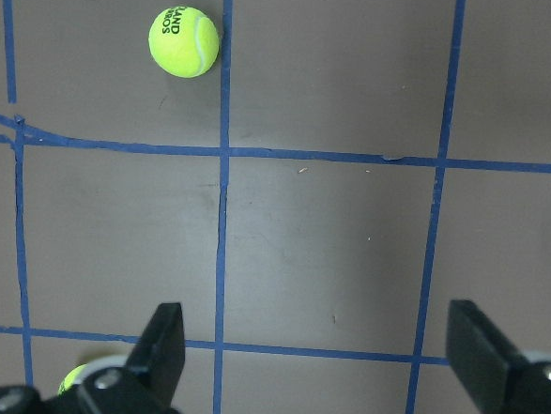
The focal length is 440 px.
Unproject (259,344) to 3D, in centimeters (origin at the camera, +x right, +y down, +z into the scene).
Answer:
(-1.9, 16.5, 53.3)

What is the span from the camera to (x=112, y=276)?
52.5cm

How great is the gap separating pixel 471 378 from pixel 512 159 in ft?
1.357

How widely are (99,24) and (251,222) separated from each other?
26.6cm

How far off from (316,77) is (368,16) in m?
0.080

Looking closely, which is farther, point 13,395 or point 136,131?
point 136,131

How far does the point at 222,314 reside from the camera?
0.527 meters

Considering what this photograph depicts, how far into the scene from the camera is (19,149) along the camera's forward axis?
0.499 metres

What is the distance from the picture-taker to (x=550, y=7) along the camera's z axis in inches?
17.25

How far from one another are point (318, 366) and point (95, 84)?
0.414m

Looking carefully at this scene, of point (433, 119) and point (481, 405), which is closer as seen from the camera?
point (481, 405)

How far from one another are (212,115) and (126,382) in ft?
1.331

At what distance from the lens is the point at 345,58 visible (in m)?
0.459

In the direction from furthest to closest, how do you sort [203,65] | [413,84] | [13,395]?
[413,84] > [203,65] > [13,395]

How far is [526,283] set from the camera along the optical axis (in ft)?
1.638

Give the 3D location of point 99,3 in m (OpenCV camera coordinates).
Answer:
(-0.184, -0.214, 0.461)

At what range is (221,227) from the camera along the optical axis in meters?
0.505

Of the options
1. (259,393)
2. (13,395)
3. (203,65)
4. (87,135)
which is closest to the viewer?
(13,395)

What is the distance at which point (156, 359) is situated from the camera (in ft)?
0.377

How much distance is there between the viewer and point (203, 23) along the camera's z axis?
0.414 metres

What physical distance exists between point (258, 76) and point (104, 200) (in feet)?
0.735

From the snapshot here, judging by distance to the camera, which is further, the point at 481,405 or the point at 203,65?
the point at 203,65

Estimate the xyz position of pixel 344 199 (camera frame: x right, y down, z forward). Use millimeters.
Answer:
(77, -8, 490)
